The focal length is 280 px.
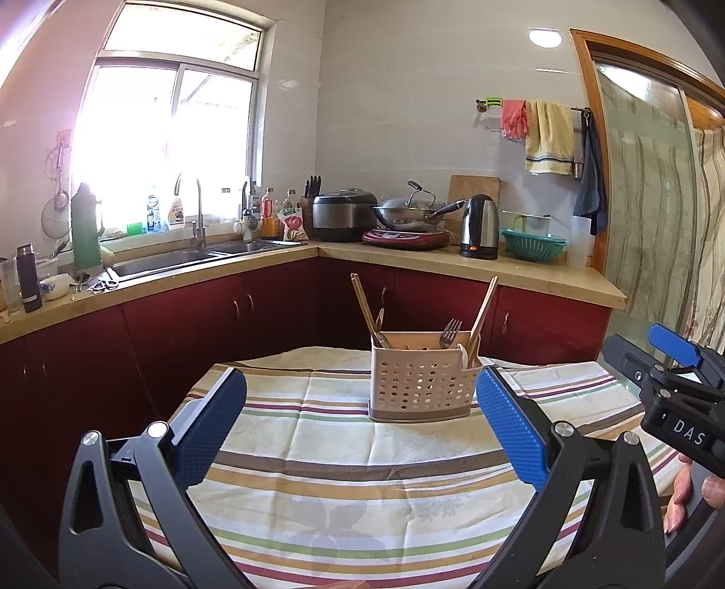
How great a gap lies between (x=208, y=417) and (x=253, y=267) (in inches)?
34.53

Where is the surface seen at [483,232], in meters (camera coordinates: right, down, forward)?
(0.432, -0.216, 0.917)

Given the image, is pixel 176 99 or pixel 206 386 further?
pixel 176 99

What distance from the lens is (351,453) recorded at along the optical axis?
1.231 feet

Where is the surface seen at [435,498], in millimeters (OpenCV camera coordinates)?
(98, 275, 290)

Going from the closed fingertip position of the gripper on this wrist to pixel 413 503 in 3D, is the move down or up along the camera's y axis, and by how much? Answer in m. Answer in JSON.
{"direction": "down", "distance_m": 0.240}

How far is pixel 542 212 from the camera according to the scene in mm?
1089

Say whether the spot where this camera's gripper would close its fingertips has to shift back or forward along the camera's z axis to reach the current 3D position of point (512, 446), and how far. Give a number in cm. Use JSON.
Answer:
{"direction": "back", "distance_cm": 5.3}

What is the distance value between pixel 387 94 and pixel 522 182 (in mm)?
946

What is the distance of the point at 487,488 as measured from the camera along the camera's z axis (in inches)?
11.53

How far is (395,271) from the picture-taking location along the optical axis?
3.186 feet

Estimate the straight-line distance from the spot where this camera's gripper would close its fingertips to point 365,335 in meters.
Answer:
0.997

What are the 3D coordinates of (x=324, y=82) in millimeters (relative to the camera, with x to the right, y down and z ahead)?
(-274, -1528, 1593)

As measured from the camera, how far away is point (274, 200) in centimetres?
138.0

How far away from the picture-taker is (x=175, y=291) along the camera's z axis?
2.174ft

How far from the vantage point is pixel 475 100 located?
3.648 feet

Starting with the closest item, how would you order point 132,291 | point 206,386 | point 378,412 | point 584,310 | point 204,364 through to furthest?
point 378,412 → point 206,386 → point 132,291 → point 584,310 → point 204,364

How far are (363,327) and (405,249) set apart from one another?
34.8 centimetres

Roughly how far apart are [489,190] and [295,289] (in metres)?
1.005

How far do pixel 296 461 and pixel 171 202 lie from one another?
4.287ft

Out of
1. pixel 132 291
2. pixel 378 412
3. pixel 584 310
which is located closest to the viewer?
pixel 378 412

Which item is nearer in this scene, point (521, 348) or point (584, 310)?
point (584, 310)

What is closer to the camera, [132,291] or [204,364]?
[132,291]

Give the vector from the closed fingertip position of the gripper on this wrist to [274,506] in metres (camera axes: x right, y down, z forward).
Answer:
(-0.113, 0.241, 0.138)

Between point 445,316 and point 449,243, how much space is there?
52.2 cm

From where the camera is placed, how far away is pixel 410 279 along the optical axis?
944mm

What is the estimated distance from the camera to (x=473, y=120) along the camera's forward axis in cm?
115.4
